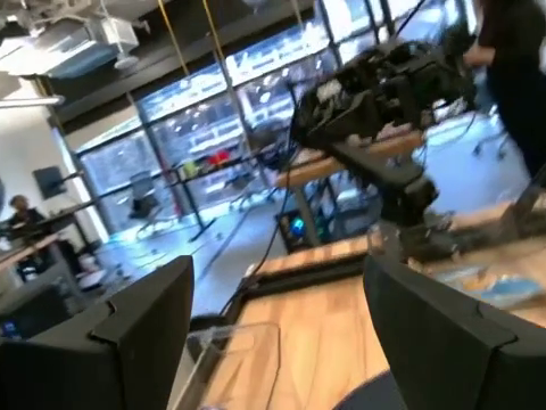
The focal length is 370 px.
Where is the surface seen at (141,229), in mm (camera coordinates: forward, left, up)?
(5293, 1936, -361)

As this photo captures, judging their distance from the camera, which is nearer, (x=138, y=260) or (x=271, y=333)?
(x=271, y=333)

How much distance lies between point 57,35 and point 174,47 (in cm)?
132.2

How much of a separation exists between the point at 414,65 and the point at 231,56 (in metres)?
4.260

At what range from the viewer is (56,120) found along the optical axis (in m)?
5.059

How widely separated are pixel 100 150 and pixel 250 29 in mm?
2678

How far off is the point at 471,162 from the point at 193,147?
3.227 metres

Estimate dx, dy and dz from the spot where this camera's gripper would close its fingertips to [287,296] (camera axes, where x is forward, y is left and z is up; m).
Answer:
(0.637, -0.025, -0.165)

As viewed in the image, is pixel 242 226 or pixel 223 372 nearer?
pixel 223 372

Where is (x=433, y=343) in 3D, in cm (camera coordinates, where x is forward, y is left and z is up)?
(7.5, -3.2, -2.8)

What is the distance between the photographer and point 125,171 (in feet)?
16.839

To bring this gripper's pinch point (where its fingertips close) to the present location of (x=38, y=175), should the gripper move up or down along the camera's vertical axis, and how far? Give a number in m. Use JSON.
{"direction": "up", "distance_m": 0.318}

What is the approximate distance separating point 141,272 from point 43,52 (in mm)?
2776

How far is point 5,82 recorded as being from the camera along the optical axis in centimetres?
420.2

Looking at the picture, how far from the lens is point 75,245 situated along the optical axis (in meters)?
4.271

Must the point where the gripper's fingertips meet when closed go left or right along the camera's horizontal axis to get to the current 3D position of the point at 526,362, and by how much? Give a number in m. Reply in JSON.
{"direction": "right", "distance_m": 0.034}

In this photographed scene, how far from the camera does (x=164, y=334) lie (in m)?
0.079

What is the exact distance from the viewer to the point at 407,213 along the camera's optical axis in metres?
0.664

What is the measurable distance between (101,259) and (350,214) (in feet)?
11.082

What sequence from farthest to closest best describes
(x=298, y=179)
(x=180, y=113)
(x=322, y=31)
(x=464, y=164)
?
(x=180, y=113), (x=322, y=31), (x=464, y=164), (x=298, y=179)

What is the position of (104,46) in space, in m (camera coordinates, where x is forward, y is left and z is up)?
(4.221, 2.000, 1.878)

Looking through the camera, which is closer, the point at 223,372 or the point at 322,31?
the point at 223,372

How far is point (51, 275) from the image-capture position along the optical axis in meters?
3.247

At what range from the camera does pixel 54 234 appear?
348.5cm

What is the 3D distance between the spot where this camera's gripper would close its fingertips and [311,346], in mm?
506

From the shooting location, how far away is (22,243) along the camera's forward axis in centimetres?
326.4

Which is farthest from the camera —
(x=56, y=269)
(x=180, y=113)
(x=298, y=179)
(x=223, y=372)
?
(x=180, y=113)
